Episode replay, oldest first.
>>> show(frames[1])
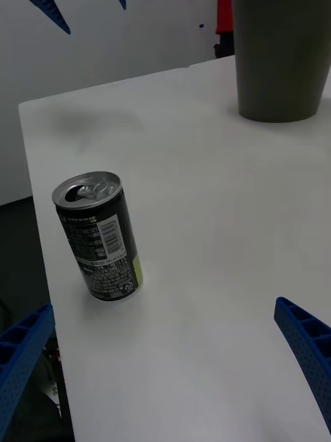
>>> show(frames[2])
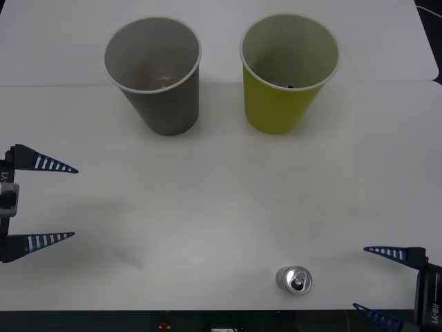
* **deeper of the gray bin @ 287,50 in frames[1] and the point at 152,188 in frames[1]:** The gray bin @ 287,50 in frames[1]
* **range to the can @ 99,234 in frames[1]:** 0.214 m
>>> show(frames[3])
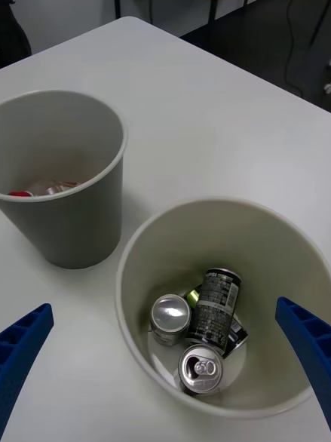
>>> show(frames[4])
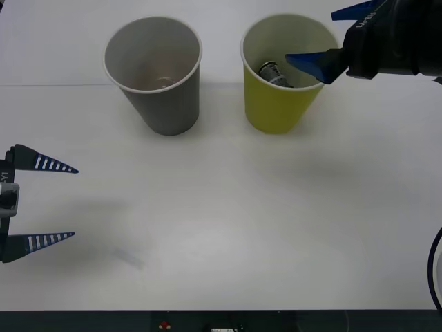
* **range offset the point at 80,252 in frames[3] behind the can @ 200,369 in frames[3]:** 0.124 m
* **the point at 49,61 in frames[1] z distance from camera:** 1.611 m
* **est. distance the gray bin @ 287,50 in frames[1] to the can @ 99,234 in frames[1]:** 0.462 m
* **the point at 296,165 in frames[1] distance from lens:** 0.422 m
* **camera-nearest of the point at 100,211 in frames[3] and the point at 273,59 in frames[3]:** The point at 100,211 in frames[3]
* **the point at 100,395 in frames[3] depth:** 0.407 m
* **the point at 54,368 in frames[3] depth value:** 0.424 m
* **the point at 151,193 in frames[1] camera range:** 0.400 m
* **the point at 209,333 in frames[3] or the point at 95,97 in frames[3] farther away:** The point at 95,97 in frames[3]
